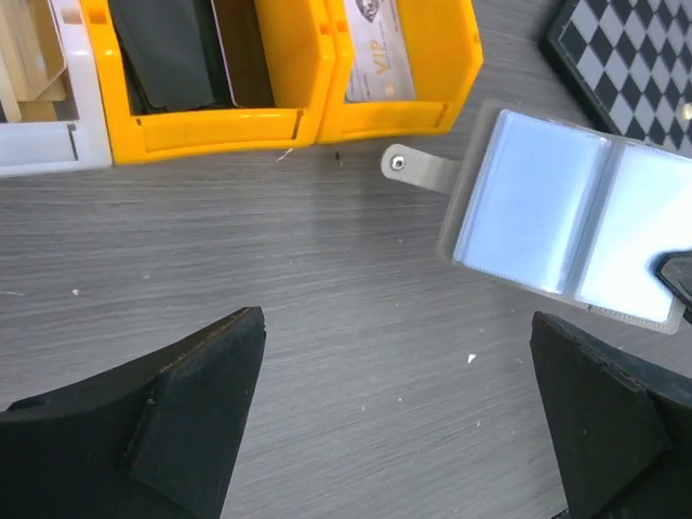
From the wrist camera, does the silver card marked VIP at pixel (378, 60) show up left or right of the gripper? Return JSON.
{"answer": "left"}
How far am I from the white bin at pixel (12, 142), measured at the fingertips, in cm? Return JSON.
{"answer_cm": 20.7}
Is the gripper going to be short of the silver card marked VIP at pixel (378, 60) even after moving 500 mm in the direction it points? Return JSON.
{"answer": false}
